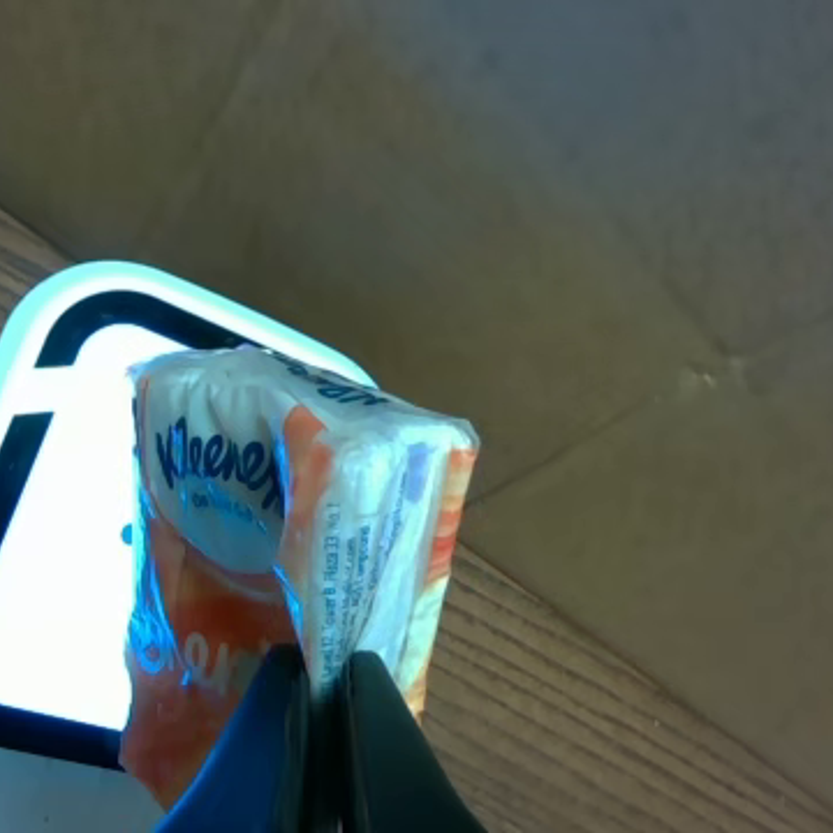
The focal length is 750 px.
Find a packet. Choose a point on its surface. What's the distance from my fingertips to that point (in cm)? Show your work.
Where the fingertips would meet: pixel (331, 688), depth ≈ 9.5 cm
Packet: pixel (301, 475), depth ≈ 8.8 cm
Ahead = object depth − fingertip depth = 8.8 − 9.5 = -0.7 cm
Right of the fingertips ≈ -0.3 cm
Down from the fingertips ≈ -2.8 cm
Total distance = √(ahead² + right² + down²) = √((-0.7)² + (-0.3)² + (-2.8)²) = 2.9 cm
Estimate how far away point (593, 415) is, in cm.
22.8
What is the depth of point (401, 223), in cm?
20.8
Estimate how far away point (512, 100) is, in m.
0.175
